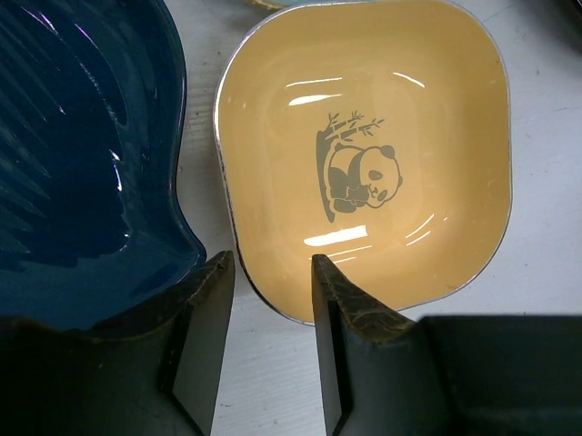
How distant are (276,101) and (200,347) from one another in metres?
0.129

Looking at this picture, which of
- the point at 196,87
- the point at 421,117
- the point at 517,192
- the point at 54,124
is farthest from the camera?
the point at 517,192

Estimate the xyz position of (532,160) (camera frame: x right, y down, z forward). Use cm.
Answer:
(15.8, -3.9, 22.5)

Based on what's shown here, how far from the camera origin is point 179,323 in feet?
0.262

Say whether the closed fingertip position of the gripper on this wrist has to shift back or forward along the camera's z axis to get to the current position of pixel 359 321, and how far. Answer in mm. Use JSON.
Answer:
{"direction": "back", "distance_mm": 71}

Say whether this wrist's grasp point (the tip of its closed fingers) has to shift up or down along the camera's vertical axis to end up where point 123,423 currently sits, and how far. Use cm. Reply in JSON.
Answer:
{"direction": "down", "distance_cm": 1.7}

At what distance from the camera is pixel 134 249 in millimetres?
156

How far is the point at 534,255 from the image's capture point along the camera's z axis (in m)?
0.239

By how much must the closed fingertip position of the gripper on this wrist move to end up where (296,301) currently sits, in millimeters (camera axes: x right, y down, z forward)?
(12, 22, 26)

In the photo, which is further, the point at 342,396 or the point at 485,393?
the point at 342,396

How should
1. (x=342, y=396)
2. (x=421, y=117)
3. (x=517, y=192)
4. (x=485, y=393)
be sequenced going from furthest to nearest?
(x=517, y=192) → (x=421, y=117) → (x=342, y=396) → (x=485, y=393)

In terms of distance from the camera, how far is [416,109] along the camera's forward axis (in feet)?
0.652

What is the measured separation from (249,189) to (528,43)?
188mm

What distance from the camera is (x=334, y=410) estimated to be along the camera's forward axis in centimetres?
8.3

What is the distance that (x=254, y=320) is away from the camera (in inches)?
7.84

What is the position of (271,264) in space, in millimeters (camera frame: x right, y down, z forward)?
(-7, 22, 184)

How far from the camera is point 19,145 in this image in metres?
0.149

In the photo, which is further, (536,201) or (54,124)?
(536,201)

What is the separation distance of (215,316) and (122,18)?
0.120 meters

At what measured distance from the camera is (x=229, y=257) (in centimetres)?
14.5

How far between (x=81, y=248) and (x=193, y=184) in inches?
2.30

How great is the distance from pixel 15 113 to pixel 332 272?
14.5cm

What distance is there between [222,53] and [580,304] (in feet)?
0.971

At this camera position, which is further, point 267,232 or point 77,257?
point 267,232

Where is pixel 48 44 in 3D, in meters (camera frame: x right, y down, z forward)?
(-0.096, -0.073, 0.145)

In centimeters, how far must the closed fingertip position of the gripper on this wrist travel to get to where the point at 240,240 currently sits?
1.6

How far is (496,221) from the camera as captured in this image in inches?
7.37
